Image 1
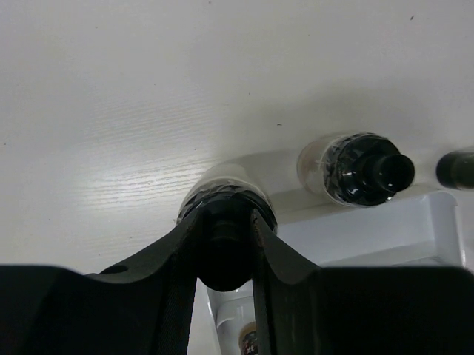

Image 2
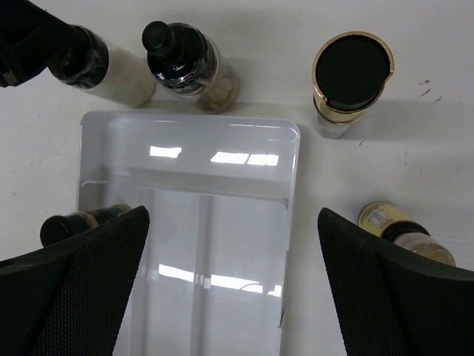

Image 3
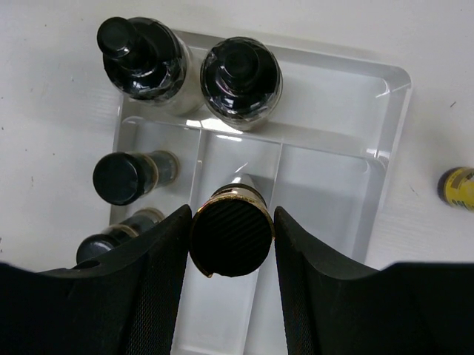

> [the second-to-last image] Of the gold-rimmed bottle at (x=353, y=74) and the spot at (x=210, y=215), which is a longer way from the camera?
The spot at (x=210, y=215)
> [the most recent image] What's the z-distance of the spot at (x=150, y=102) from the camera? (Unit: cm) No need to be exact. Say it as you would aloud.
Twenty-two centimetres
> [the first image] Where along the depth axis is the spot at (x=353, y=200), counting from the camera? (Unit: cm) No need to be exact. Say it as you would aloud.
Twenty-two centimetres
